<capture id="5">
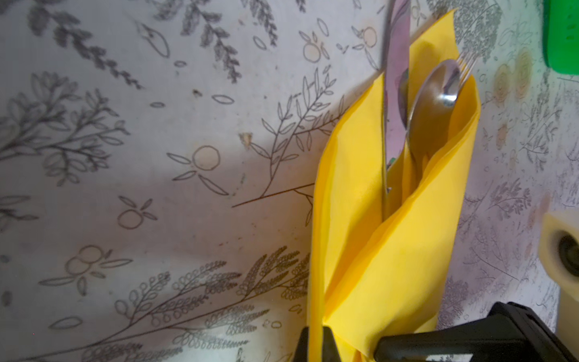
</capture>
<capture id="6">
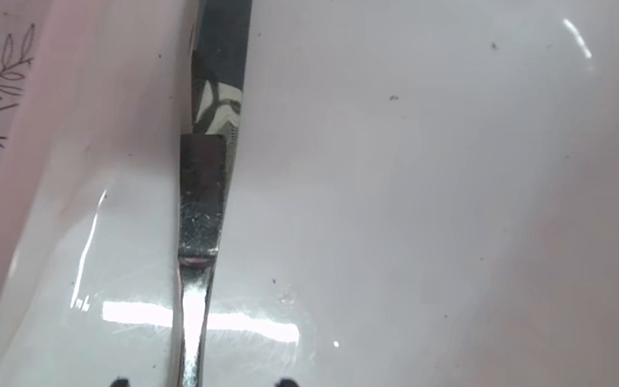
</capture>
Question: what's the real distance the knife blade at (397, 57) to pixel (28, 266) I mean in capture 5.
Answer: Just about 15.0 cm.

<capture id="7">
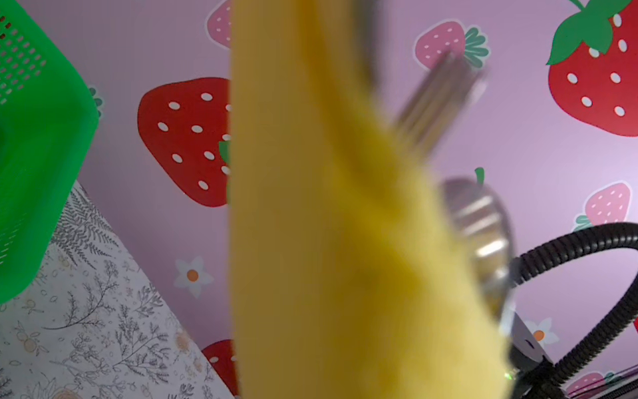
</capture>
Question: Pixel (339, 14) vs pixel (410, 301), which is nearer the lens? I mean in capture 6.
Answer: Looks like pixel (339, 14).

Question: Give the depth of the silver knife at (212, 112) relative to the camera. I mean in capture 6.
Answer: Maybe 12.3 cm.

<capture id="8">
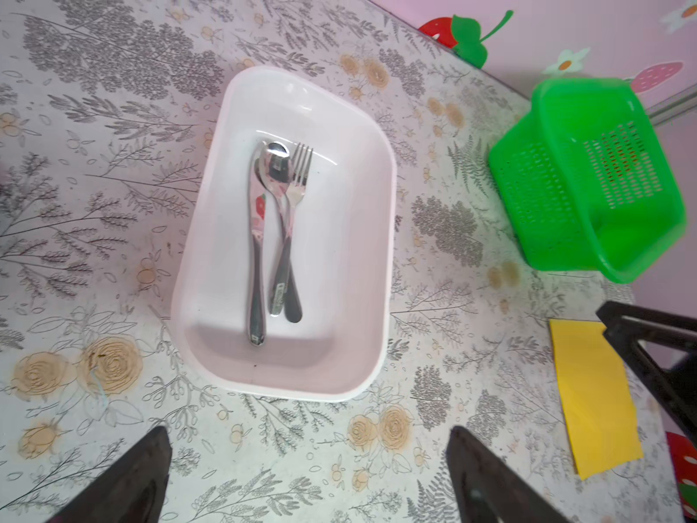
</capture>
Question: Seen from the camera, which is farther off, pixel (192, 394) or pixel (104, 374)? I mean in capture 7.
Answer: Pixel (192, 394) is the more distant one.

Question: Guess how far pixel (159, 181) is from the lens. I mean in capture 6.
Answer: Maybe 12.6 cm.

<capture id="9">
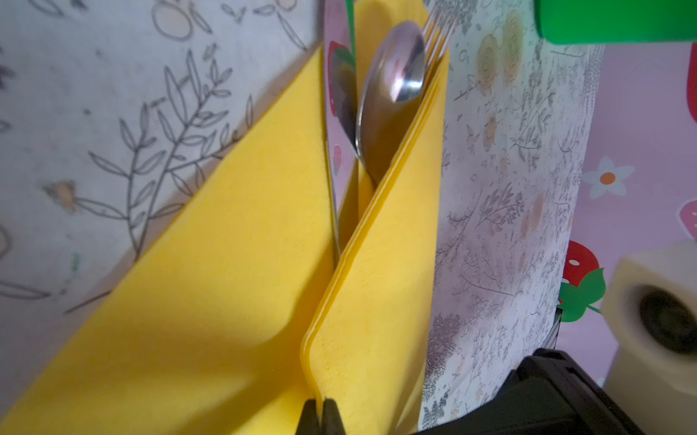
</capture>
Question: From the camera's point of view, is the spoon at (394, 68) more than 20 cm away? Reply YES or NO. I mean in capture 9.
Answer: NO

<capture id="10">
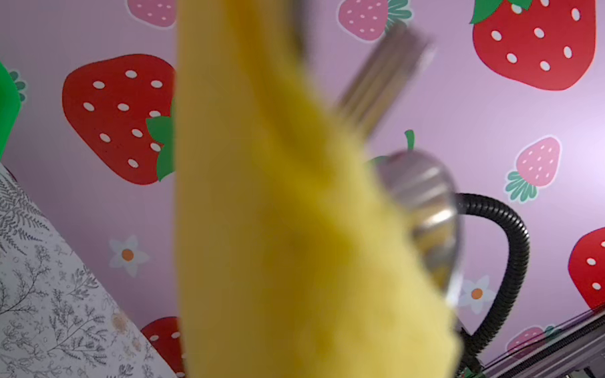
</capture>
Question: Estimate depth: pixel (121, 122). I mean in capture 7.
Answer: Looks like 65.9 cm.

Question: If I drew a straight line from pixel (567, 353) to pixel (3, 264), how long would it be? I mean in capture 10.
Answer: That's roughly 81.8 cm.

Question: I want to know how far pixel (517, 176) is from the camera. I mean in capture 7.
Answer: I'd say 64.6 cm.

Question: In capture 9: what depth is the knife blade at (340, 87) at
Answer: Roughly 10.1 cm from the viewpoint.

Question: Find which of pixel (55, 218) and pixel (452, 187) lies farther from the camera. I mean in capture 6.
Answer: Pixel (452, 187) is the farther one.

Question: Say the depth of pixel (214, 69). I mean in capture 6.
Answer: Around 11.9 cm.

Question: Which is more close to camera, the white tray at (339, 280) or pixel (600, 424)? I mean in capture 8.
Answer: The white tray at (339, 280), I think.

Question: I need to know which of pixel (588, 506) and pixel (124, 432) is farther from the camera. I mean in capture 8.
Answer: It's pixel (588, 506).

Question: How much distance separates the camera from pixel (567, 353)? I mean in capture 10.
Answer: Its depth is about 73.2 cm.

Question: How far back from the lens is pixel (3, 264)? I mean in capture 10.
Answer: About 47.2 cm from the camera.

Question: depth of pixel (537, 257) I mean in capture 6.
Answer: 18.1 cm.

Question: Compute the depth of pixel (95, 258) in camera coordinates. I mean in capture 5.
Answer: Estimated at 8.3 cm.

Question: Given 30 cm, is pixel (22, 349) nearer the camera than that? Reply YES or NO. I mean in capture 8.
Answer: YES

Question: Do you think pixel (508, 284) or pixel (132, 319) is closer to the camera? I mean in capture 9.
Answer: It looks like pixel (132, 319) is nearer.

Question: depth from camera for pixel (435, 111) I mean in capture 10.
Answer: Estimated at 65.7 cm.

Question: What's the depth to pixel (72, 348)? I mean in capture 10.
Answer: Its depth is about 49.1 cm.

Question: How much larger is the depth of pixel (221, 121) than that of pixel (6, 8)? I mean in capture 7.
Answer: Estimated 15.3 cm.

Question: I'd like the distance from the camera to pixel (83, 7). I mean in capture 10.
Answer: About 59.8 cm from the camera.

